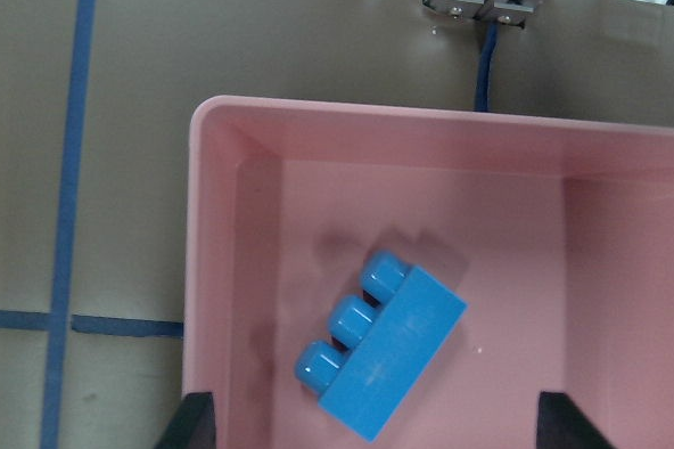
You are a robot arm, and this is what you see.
1. Quick sanity check: is the blue block closer than 0.21 m to the end effector tips? True or false?
True.
